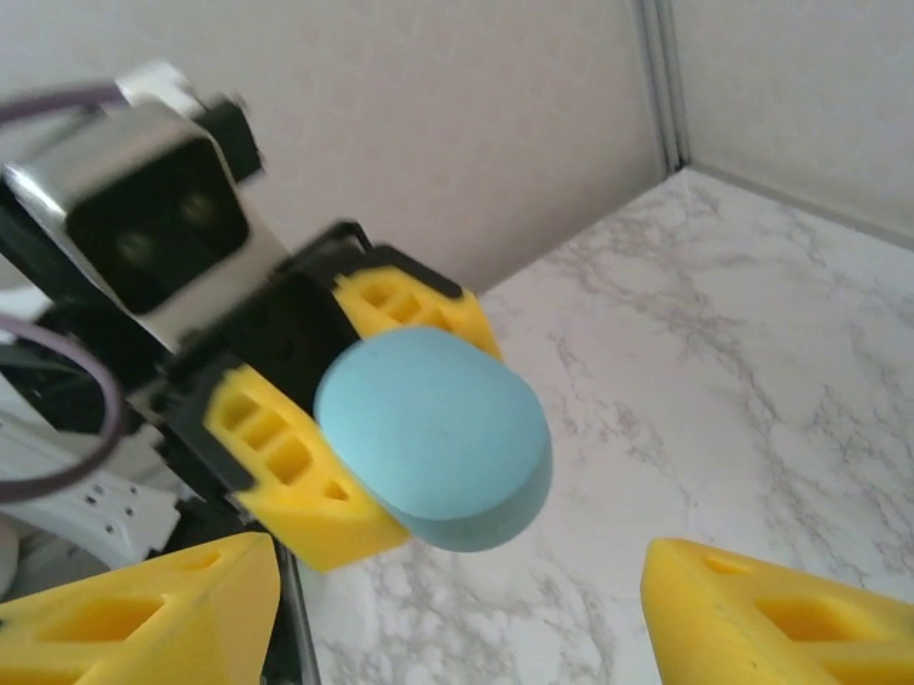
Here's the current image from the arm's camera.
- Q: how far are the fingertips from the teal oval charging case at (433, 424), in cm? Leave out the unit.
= 3.2
